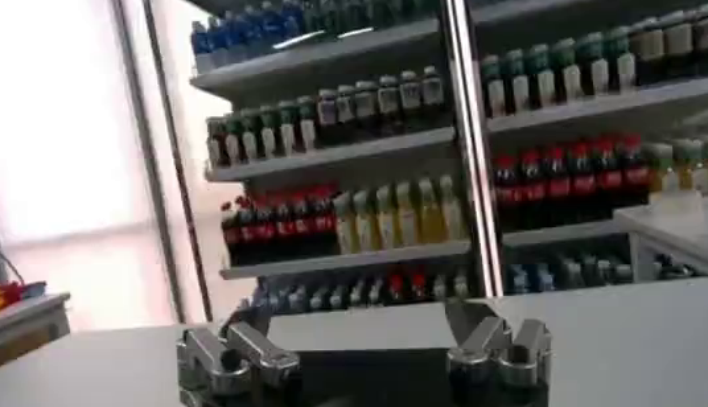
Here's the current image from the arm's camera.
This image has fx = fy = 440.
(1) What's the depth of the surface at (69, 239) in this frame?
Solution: 250.8 centimeters
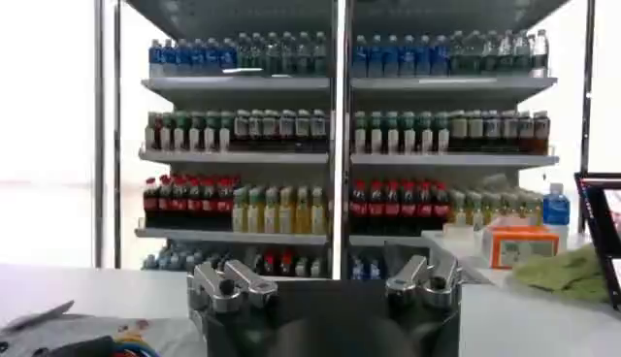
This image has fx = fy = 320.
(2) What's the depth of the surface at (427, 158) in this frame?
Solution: 139.1 centimeters
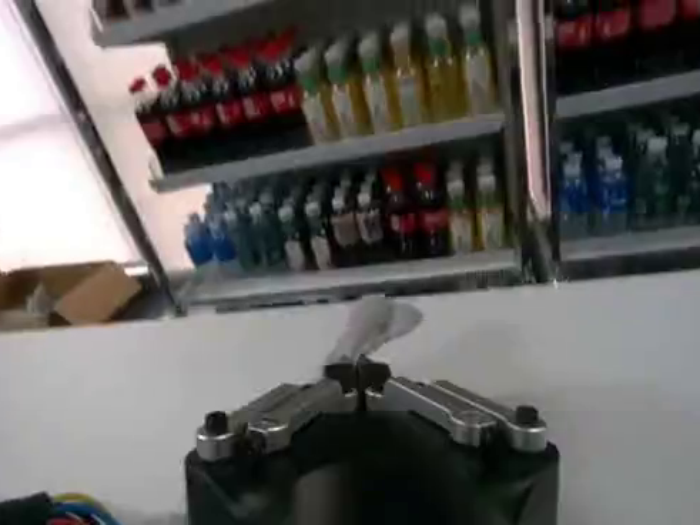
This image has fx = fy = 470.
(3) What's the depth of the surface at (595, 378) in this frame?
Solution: 27.5 centimeters
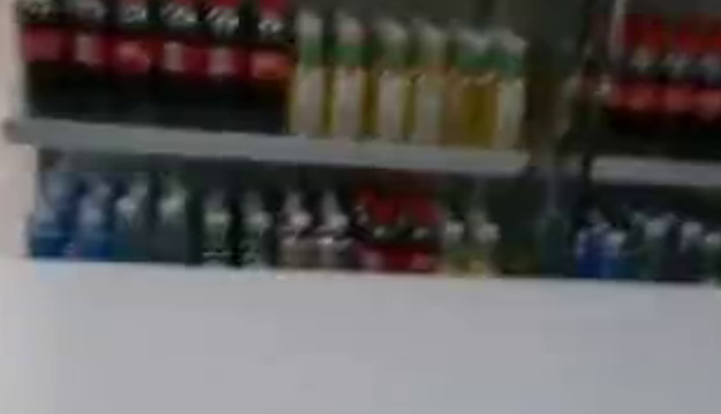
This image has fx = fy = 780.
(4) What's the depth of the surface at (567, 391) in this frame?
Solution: 49.2 centimeters
